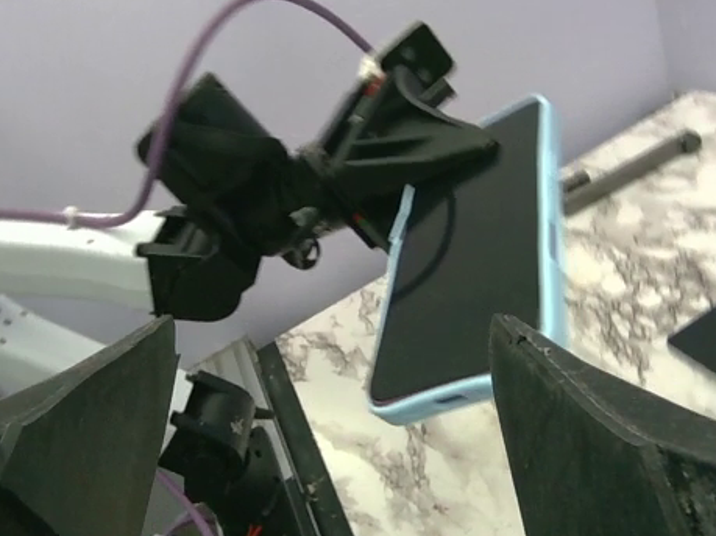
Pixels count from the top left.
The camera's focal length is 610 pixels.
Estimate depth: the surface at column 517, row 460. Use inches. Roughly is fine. The distance between the lens and the surface at column 517, row 460 is 5 in.
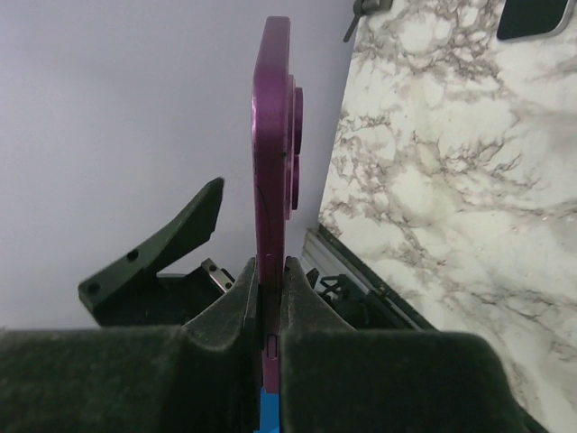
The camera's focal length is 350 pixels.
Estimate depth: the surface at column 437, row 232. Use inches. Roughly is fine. The distance between the lens and the surface at column 437, row 232 is 17 in.
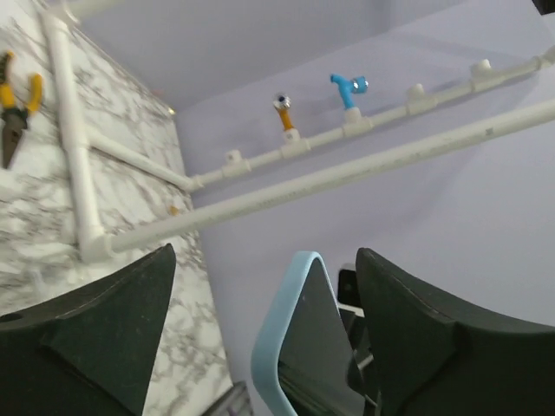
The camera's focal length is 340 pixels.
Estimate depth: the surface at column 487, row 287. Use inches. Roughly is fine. The distance between the lens and the surface at column 487, row 287 is 28 in.
